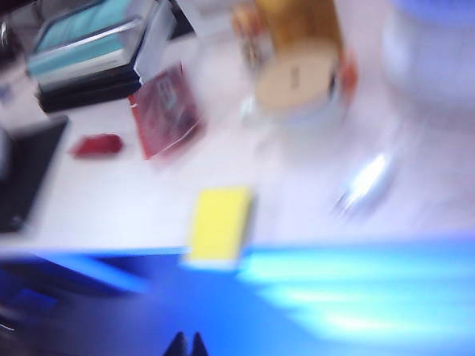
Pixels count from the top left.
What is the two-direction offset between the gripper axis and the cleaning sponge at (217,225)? 0.002 metres to the left; 0.182 metres down.
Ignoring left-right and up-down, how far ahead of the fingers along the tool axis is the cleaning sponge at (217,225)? 0.290 metres.
